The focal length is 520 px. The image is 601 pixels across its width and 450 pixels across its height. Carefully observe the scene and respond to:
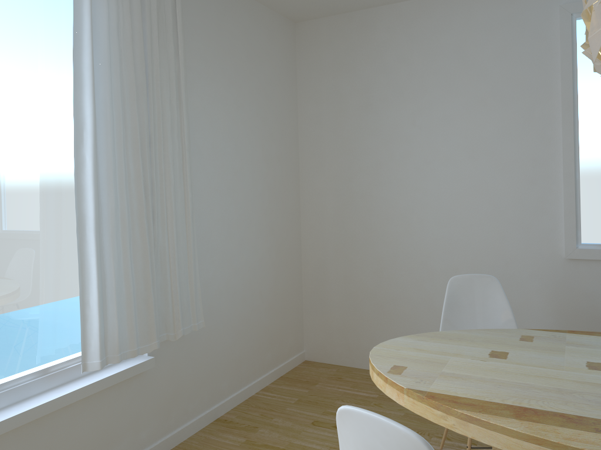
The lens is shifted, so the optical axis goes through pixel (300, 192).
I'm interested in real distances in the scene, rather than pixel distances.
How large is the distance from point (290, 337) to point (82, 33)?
8.63ft

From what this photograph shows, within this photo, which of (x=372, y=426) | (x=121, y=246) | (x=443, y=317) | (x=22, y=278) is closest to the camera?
(x=372, y=426)

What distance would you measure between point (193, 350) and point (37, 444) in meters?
0.98

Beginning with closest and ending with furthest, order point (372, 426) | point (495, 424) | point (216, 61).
point (372, 426) → point (495, 424) → point (216, 61)

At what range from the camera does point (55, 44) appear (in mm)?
2328

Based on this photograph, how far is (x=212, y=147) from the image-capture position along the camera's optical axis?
10.4ft

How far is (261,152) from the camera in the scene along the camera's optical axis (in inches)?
144

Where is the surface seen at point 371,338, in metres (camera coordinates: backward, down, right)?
(-3.90, 1.10, 0.53)

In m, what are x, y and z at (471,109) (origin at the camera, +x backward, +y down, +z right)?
(-3.52, -0.56, 1.16)

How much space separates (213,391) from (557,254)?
7.58 ft

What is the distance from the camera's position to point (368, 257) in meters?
3.89

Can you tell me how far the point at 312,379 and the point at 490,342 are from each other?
1.89 metres

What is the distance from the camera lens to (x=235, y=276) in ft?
11.0

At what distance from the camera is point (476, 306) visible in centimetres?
273

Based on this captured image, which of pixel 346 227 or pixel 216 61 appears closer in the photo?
pixel 216 61

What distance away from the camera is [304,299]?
13.6 feet

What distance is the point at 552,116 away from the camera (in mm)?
3290

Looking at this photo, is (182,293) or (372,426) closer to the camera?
(372,426)

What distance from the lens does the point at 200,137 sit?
307 cm

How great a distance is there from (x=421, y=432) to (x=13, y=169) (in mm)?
2471

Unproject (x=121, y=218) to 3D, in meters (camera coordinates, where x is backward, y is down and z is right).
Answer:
(-2.40, 0.12, -0.83)

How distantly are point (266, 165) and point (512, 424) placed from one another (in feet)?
8.47

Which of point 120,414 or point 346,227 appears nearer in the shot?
point 120,414
